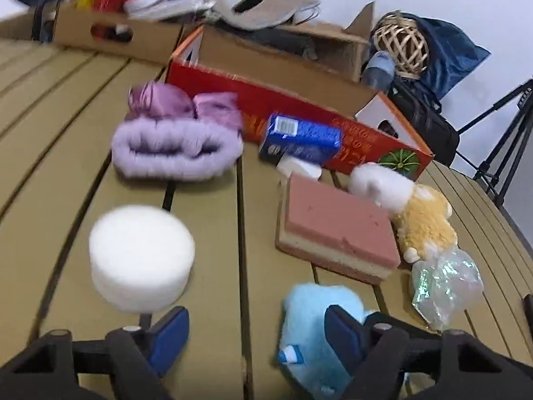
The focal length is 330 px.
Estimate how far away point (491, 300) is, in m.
0.322
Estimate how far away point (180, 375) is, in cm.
16.1
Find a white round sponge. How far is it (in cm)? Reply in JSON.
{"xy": [141, 250], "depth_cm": 17.0}
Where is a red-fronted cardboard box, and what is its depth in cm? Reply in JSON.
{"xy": [240, 59], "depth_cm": 49.4}
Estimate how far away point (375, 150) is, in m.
0.364
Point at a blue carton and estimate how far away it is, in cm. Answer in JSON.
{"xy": [309, 142], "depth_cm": 31.0}
